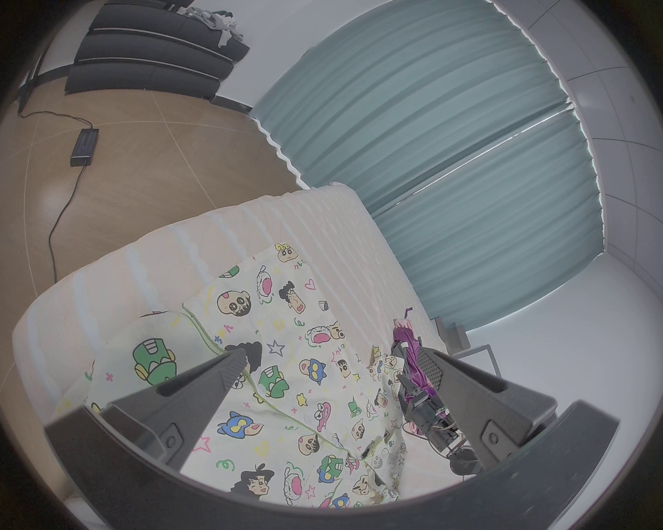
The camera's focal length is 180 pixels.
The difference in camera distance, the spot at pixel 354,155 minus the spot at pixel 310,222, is 871 millimetres.
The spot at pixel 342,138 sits 1347 millimetres from the camera.
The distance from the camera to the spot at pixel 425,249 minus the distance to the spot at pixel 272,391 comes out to 1324 millimetres.
